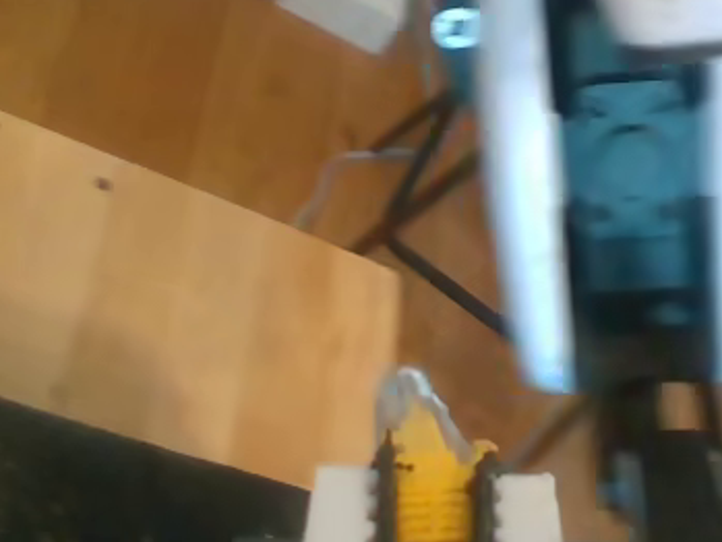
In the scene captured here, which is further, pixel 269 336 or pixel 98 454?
pixel 269 336

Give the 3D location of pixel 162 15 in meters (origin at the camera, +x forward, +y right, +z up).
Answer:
(1.849, -0.288, 0.372)

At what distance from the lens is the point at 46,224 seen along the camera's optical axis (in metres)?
0.68

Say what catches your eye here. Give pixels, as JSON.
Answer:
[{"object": "yellow cable", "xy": [431, 540]}]

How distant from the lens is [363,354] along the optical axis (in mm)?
743

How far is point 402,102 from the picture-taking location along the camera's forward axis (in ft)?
6.64

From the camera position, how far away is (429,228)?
75.40 inches

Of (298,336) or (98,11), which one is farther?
(98,11)

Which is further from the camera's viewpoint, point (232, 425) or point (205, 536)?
point (232, 425)

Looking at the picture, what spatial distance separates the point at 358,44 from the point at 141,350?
1481mm

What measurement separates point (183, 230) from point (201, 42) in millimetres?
1192

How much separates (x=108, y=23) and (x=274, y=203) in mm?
341

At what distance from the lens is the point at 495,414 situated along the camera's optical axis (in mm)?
1794

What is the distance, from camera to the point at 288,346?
0.72 meters

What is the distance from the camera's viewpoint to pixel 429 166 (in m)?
1.97

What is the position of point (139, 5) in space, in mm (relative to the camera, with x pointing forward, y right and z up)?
(1833, -318, 383)

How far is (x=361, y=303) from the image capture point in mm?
762

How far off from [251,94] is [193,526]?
1402 mm
